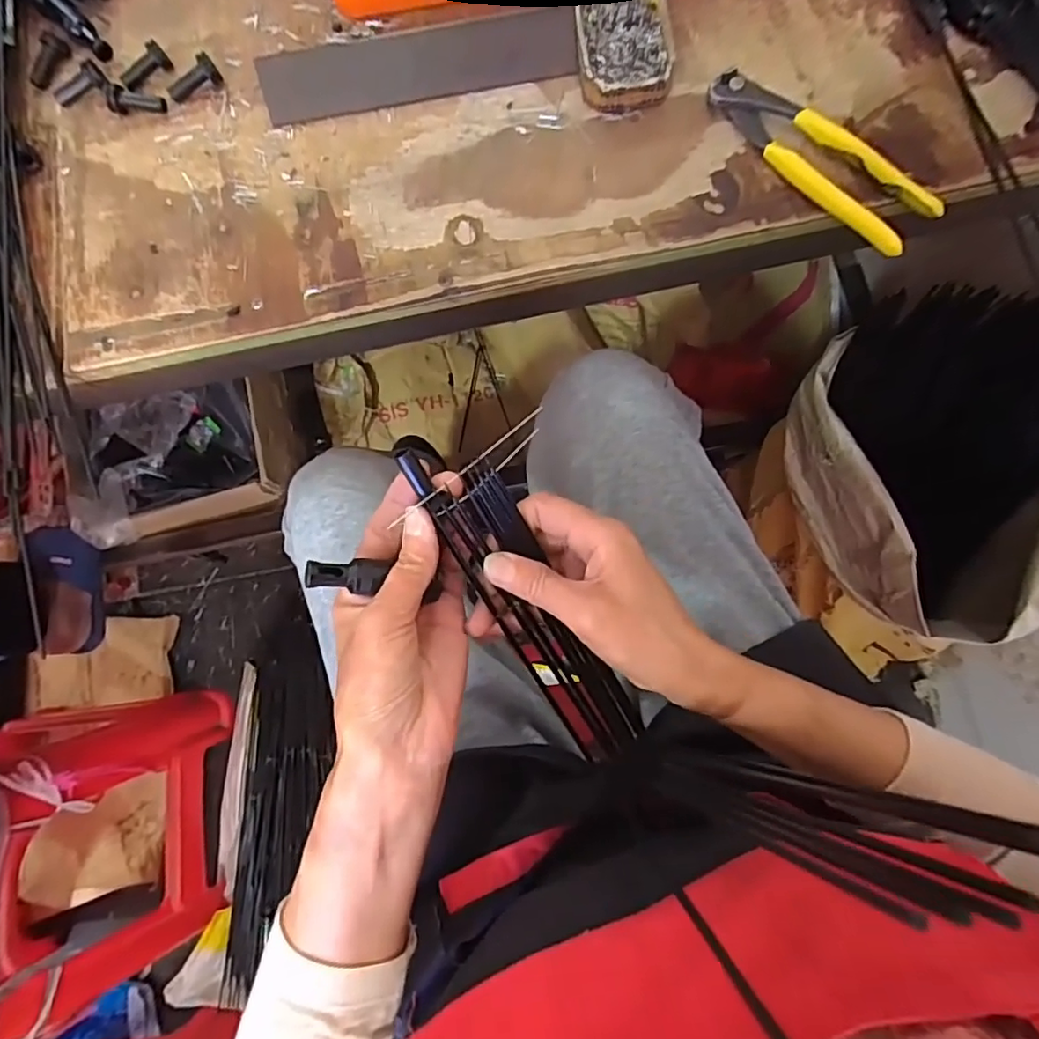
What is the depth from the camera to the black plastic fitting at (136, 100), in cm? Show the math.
Edges: (106, 93), (167, 112)
Real size across the view ≈ 4.6 cm
Size in pixels = √((167 − 106)² + (112 − 93)²) = 64 px
Focal length ≈ 590 px
Distance = focal length × real size ÷ size in pixels = 590 × 4.6 ÷ 64 = 42.4 cm
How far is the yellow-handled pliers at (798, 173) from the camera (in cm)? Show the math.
Edges: (730, 69), (930, 218)
Real size across the view ≈ 15.9 cm
Size in pixels = √((930 − 730)² + (218 − 69)²) = 249 px
Distance = focal length × real size ÷ size in pixels = 590 × 15.9 ÷ 249 = 37.7 cm
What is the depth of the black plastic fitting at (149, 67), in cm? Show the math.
Edges: (121, 83), (165, 51)
Real size across the view ≈ 3.9 cm
Size in pixels = √((165 − 121)² + (83 − 51)²) = 54 px
Distance = focal length × real size ÷ size in pixels = 590 × 3.9 ÷ 54 = 42.6 cm
